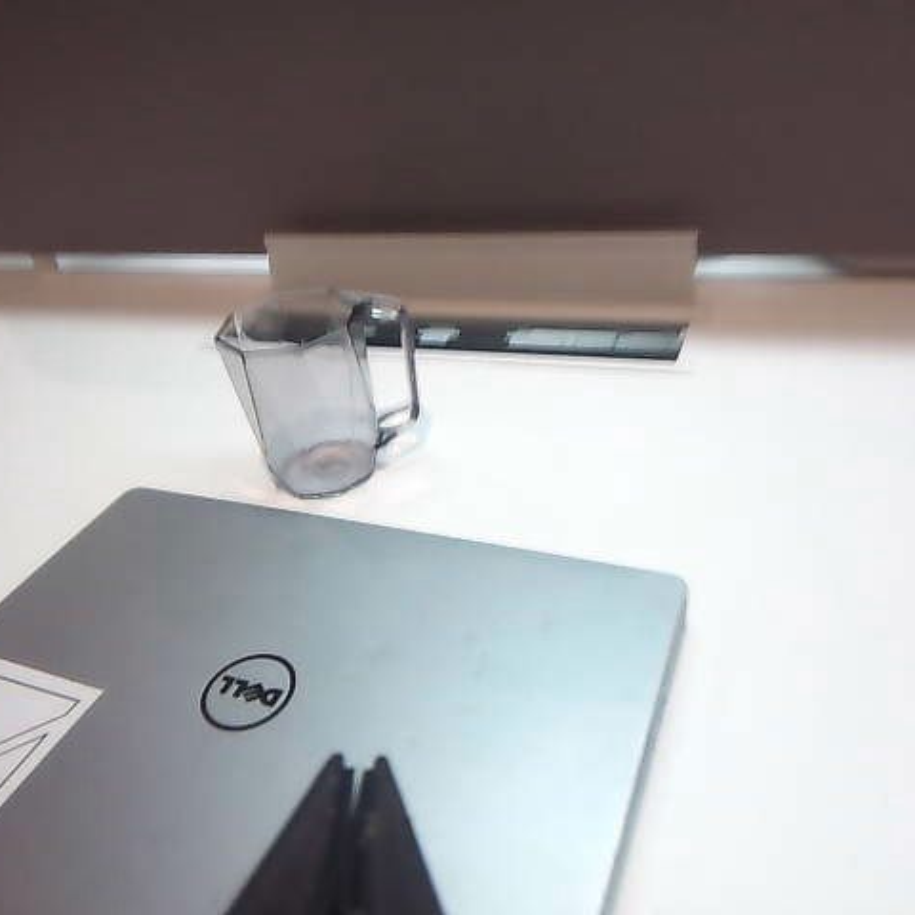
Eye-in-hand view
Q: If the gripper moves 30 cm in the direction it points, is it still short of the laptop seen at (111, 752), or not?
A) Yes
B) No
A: B
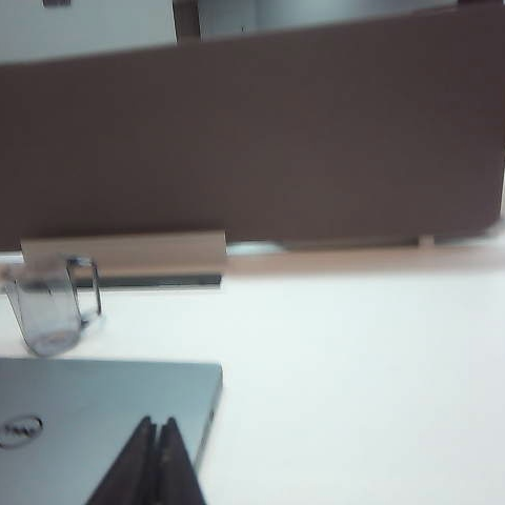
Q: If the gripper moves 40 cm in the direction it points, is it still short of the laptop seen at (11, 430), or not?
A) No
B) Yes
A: A
